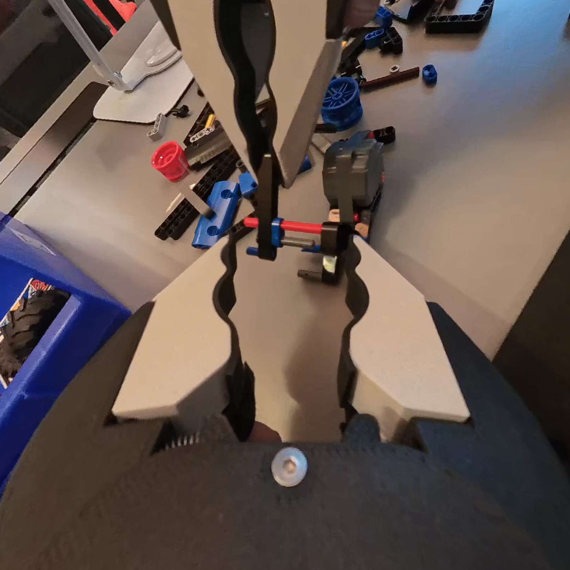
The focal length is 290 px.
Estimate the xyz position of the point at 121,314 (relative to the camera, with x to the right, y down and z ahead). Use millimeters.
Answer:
(-121, 21, 218)

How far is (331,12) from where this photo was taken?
86mm

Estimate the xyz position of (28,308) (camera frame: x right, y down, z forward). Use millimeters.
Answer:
(-159, 14, 184)

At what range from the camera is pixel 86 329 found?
183mm

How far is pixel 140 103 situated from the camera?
33.9 cm

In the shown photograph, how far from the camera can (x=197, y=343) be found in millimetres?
79

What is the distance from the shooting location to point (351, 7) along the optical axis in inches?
3.78

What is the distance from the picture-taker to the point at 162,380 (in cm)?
7.0

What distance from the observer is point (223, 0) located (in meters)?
0.097

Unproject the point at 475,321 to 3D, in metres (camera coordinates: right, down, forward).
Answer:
(0.091, 0.017, 0.135)

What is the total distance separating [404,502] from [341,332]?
4.45 inches

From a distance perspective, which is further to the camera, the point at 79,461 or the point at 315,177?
the point at 315,177

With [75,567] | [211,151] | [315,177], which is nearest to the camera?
[75,567]

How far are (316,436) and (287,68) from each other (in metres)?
0.163

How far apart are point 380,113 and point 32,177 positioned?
1.509 feet

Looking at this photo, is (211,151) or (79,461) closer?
(79,461)

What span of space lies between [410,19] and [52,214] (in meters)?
0.406

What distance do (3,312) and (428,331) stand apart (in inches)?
15.25

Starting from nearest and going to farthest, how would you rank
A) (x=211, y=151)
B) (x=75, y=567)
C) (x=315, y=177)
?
(x=75, y=567)
(x=315, y=177)
(x=211, y=151)

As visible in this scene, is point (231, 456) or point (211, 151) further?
point (211, 151)

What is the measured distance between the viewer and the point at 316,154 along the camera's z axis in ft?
0.688

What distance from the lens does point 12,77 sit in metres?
0.976

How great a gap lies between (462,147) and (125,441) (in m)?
0.209
